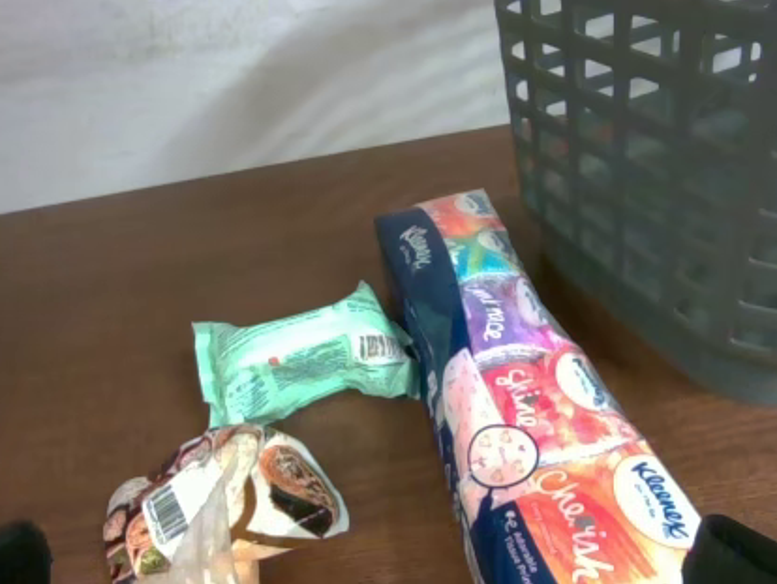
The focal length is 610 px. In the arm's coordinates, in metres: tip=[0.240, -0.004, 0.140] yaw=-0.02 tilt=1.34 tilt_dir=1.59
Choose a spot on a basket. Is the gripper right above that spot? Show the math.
Basket: pixel (753, 130)
Where the gripper would land: below the image
Offset right in the image ≈ 0.122 m
Offset up in the image ≈ 0.148 m
Image right, in the arm's axes = (cos(yaw), sin(yaw)) = (cos(-0.02), sin(-0.02)) = (1.000, -0.020)
Image up, in the arm's axes = (-sin(yaw), cos(yaw)) = (0.020, 1.000)
Move = offset right × image right + offset up × image up = 0.122 × (1.000, -0.020) + 0.148 × (0.020, 1.000) = (0.125, 0.146) m
Target = tip + move = (0.240, -0.004) + (0.125, 0.146) = (0.365, 0.142) m
Length of the move = √(0.125² + 0.146²) = 0.192 m
Lined up (within 0.02 m)? 0.192 ≥ 0.02, so no
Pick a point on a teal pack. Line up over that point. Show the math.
Teal pack: pixel (282, 363)
Where the gripper would land: below the image
Offset right in the image ≈ -0.072 m
Offset up in the image ≈ 0.183 m
Image right, in the arm's axes = (cos(yaw), sin(yaw)) = (cos(-0.02), sin(-0.02)) = (1.000, -0.020)
Image up, in the arm's axes = (-sin(yaw), cos(yaw)) = (0.020, 1.000)
Move = offset right × image right + offset up × image up = -0.072 × (1.000, -0.020) + 0.183 × (0.020, 1.000) = (-0.068, 0.184) m
Target = tip + move = (0.240, -0.004) + (-0.068, 0.184) = (0.172, 0.180) m
Length of the move = √((-0.068)² + 0.184²) = 0.196 m
Already lined up (within 0.02 m)? 0.196 ≥ 0.02, so no
